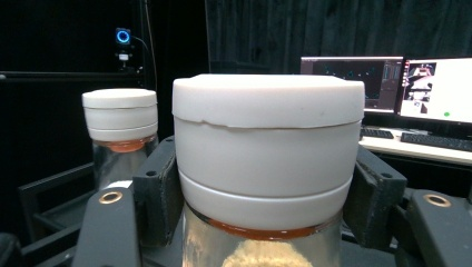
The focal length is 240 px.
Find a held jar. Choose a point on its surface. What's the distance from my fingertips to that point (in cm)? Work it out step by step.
Where the fingertips would meet: at (254, 147), depth ≈ 11.2 cm
Held jar: at (266, 138), depth ≈ 5.5 cm
Ahead = object depth - fingertip depth = 5.5 - 11.2 = -5.7 cm
Right of the fingertips ≈ -0.2 cm
Down from the fingertips ≈ -0.5 cm
Distance = √(ahead² + right² + down²) = √((-5.7)² + (-0.2)² + (-0.5)²) = 5.7 cm
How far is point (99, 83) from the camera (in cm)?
115.2
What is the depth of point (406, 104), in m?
1.60
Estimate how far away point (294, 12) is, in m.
2.05
